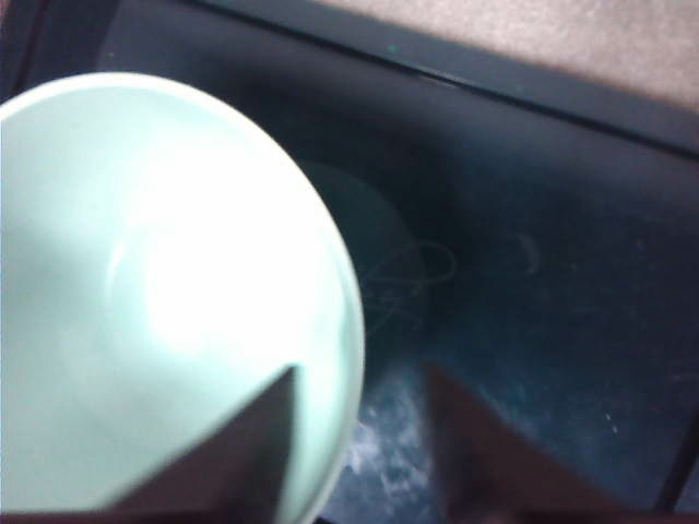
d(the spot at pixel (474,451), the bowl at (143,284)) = 0.119m
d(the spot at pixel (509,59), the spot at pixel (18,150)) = 0.134m
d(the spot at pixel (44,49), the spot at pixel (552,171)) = 0.182m
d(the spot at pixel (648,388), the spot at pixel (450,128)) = 0.093m
